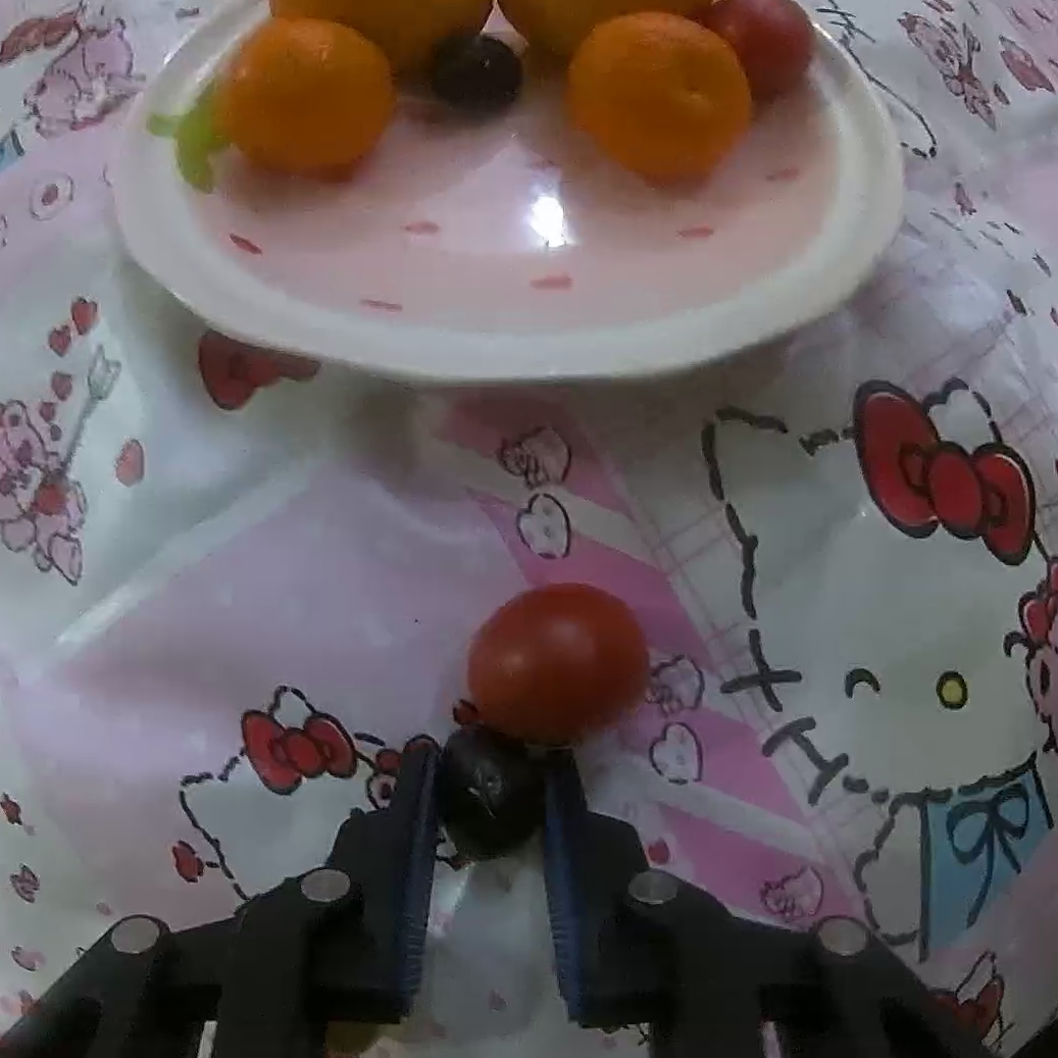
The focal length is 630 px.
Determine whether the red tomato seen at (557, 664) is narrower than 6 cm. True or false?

True

